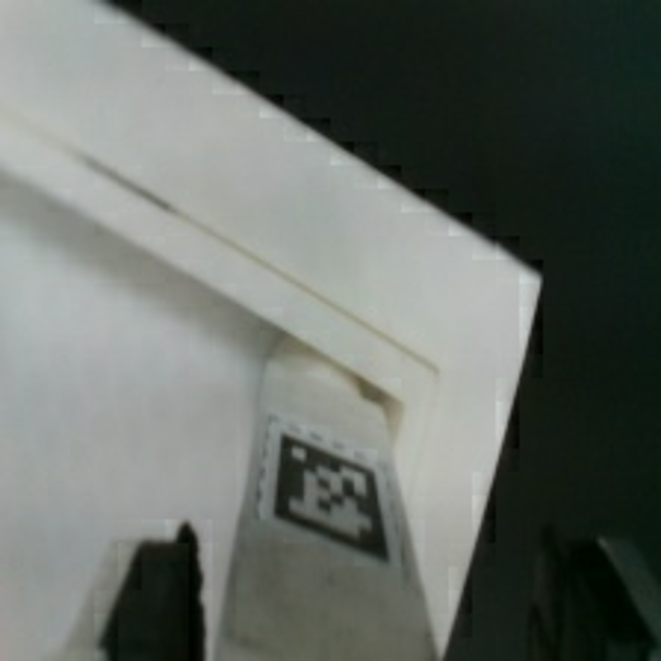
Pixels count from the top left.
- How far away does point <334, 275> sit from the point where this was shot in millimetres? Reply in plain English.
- The depth is 115 millimetres.
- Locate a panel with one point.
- <178, 326>
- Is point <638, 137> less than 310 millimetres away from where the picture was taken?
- yes
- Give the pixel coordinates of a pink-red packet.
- I don't see the pink-red packet anywhere in the frame.
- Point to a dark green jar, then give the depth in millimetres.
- I can't answer that: there isn't a dark green jar in the photo.
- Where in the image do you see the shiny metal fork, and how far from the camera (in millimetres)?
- I can't tell, because I don't see any shiny metal fork.
